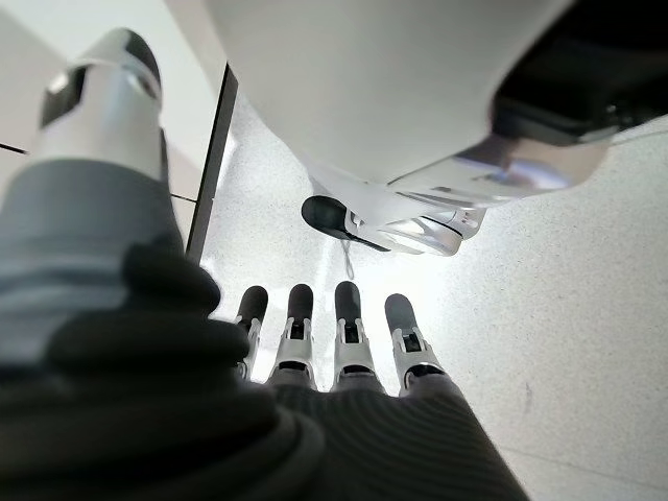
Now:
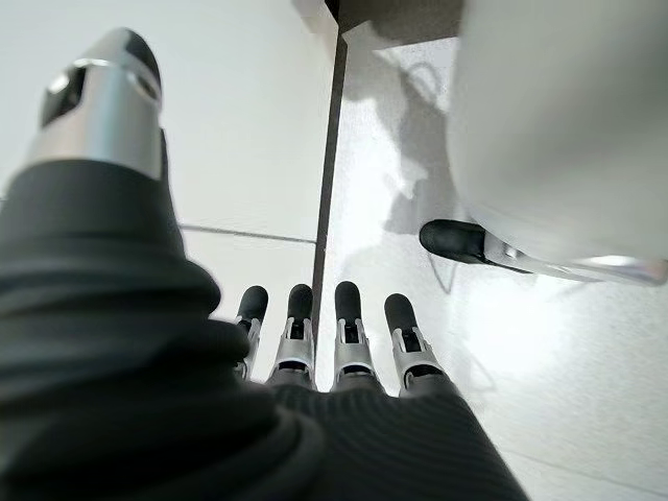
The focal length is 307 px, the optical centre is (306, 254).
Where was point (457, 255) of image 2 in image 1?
[330, 229]
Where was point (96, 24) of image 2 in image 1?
out of view
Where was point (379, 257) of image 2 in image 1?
[259, 223]
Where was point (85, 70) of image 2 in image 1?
on the gripper
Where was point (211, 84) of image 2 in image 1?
out of view
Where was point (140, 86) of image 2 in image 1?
on the gripper
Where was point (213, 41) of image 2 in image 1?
out of view
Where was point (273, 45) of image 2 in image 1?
out of view
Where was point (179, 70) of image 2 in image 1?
out of view
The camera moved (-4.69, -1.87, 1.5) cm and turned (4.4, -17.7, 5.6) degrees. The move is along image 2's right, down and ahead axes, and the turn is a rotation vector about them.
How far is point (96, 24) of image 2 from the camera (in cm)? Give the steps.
Match in image 1: out of view, so can't triangulate
Depth by eye: about 23.2 cm
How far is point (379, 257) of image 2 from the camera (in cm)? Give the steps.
Match in image 1: (259, 223)
Lens distortion: small
Without the rotation = (259, 223) rotated by (-4.4, 17.7, -5.6) degrees = (353, 247)
Disparity in x = 353 - 379 = -26 px
Pixels from centre = 353 - 306 = 47 px
Depth = (focal length * move right - pixels from centre * move ahead) / disparity = (307 * (-4.69) - 47 * 1.5) / (-26) = (-1439.83 - 70.5) / (-26) = -1510.33 / (-26) = 58.1 cm
